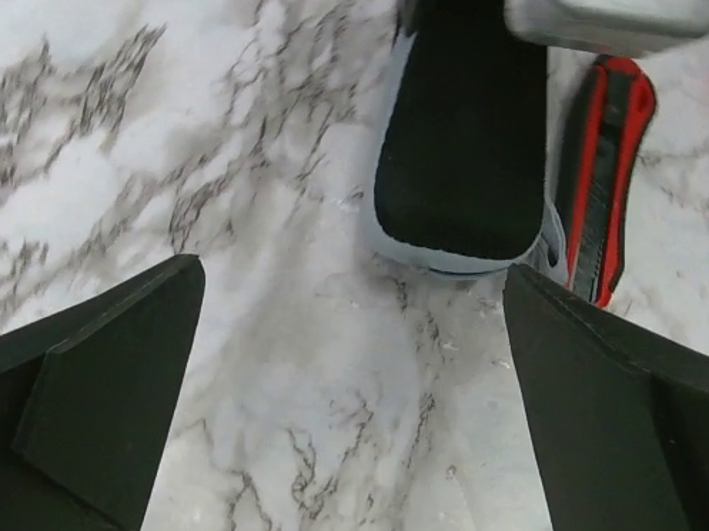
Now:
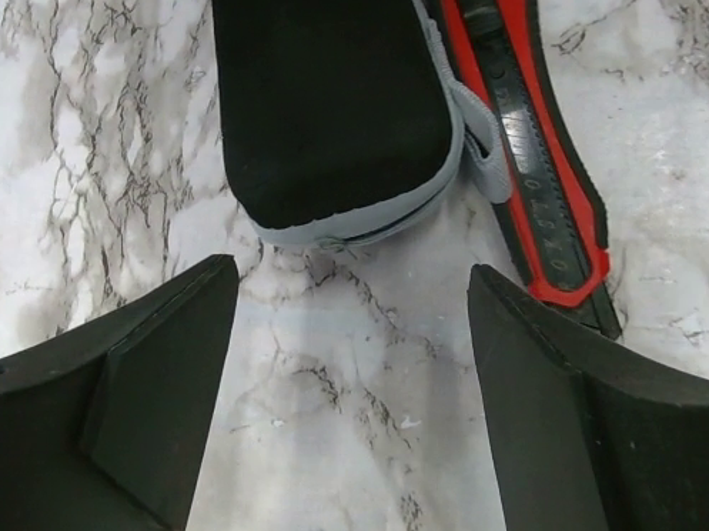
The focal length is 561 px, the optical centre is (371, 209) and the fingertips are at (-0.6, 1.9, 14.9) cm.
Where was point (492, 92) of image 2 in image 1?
[595, 163]
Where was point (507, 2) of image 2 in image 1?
[632, 117]
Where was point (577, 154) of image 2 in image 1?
[624, 229]
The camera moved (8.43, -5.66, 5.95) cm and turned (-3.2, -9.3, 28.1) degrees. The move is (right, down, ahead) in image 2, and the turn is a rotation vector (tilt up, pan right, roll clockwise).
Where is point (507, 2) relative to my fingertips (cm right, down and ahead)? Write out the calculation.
In image 1: (632, 117)
Lens distortion: small
Corrected for the turn = (632, 117) rotated by (3.2, 9.3, -28.1) degrees = (662, -72)
Shift in x = 662 - 507 = 155 px
Pixels from centre = 662 - 371 = 291 px
Depth = (focal length * move right - pixels from centre * move ahead) / shift = (561 * 8.43 - 291 * 5.95) / 155 = (4729.23 - 1731.45) / 155 = 2997.78 / 155 = 19.3 cm
Right of the camera = (x - centre x) * depth / focal length = (507 - 371) * 19.3 / 561 = 4.7 cm
Down from the camera = (y - centre y) * depth / focal length = (2 - 209) * 19.3 / 561 = -7.1 cm
Offset = (right, down, depth) - fingertips = (4.7, -7.1, 19.3) - (-0.6, 1.9, 14.9) = (5.3, -9.0, 4.4) cm
If I closed now, would that point be between the fingertips? no
